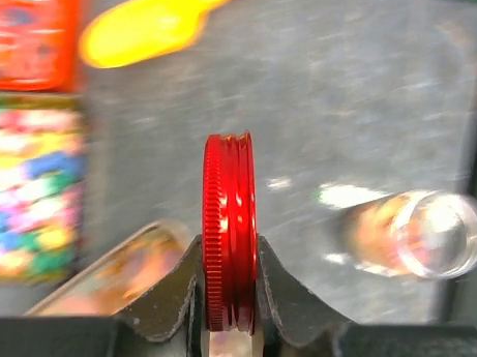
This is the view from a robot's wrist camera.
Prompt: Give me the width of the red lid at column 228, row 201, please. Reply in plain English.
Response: In reality, the red lid at column 228, row 201 is 1.4 centimeters wide.

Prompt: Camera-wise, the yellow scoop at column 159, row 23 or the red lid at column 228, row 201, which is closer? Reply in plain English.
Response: From the camera's viewpoint, the closer of the yellow scoop at column 159, row 23 and the red lid at column 228, row 201 is the red lid.

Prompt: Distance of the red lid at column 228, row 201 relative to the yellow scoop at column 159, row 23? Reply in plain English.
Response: In the real scene, the yellow scoop at column 159, row 23 and the red lid at column 228, row 201 are separated by 32.6 centimeters, point to point.

